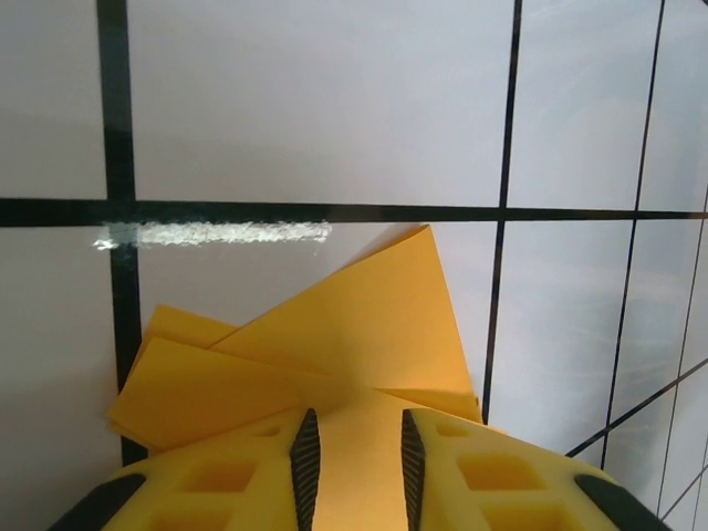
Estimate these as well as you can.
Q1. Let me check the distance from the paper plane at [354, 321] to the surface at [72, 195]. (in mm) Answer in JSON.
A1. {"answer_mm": 58}

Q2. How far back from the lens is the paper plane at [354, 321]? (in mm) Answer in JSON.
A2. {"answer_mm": 98}

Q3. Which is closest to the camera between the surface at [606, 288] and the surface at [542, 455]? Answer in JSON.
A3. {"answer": "surface at [542, 455]"}

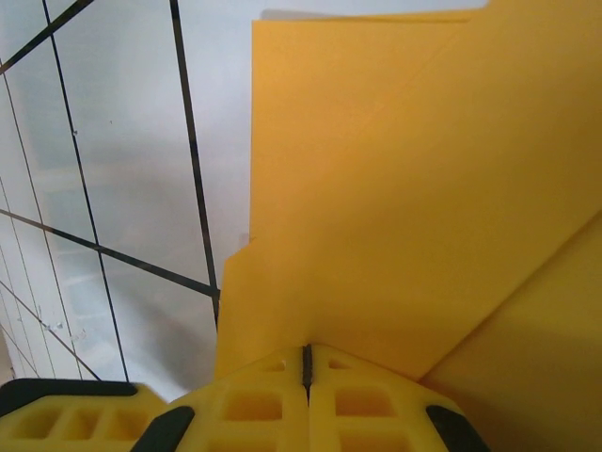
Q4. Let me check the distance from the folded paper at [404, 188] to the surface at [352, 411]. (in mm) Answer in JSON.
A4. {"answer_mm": 44}

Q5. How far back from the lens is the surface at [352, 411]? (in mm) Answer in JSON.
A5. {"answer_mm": 71}

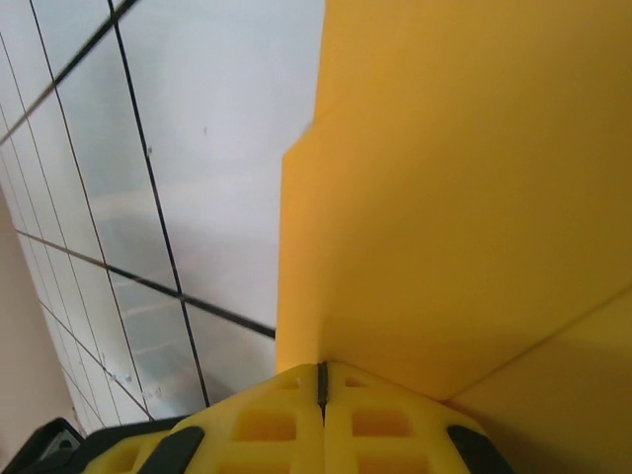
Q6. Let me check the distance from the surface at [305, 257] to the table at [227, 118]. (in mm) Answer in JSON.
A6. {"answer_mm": 41}

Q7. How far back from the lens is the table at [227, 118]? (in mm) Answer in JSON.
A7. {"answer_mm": 98}

